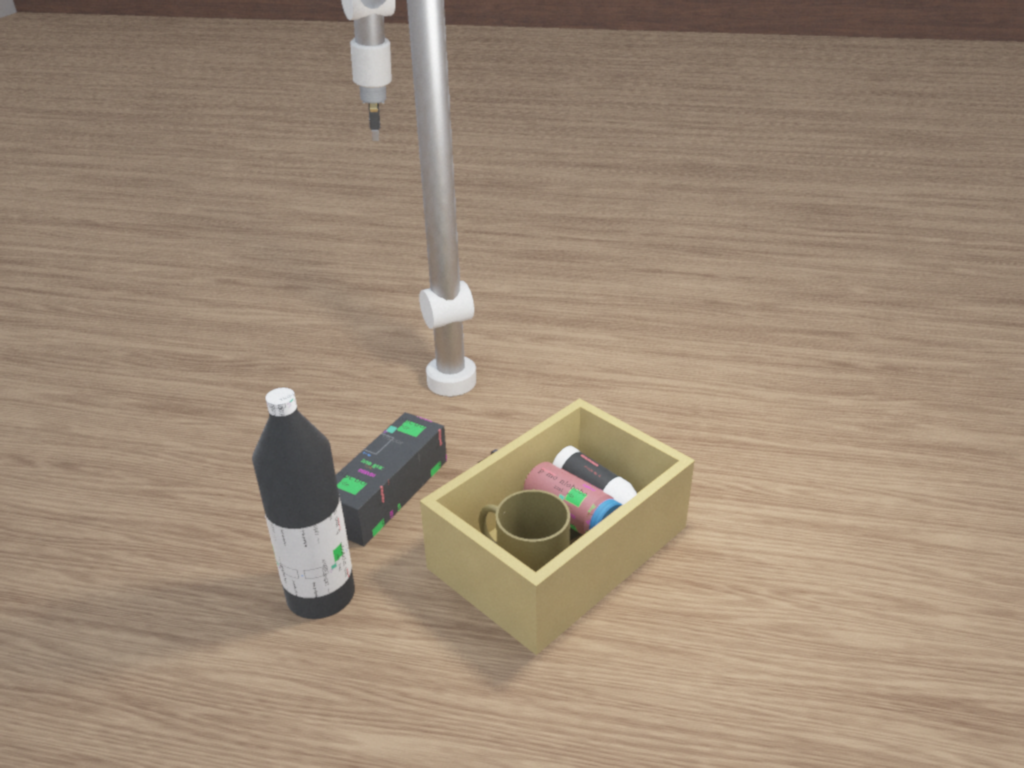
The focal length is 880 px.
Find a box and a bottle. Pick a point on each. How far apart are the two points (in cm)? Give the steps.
Box: pixel (389, 474), depth ~ 121.0 cm
Bottle: pixel (303, 510), depth ~ 99.1 cm
Difference in the image plane ~ 6.9 cm
Depth difference = 121.0 - 99.1 = 21.9 cm
Distance = sqrt(difference in the image plane**2 + depth difference**2) = sqrt(6.9**2 + 21.9**2) = 23.0 cm
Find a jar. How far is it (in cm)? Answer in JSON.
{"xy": [574, 494], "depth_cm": 113.7}
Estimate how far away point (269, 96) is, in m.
2.887
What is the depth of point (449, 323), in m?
1.415
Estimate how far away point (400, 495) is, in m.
1.242
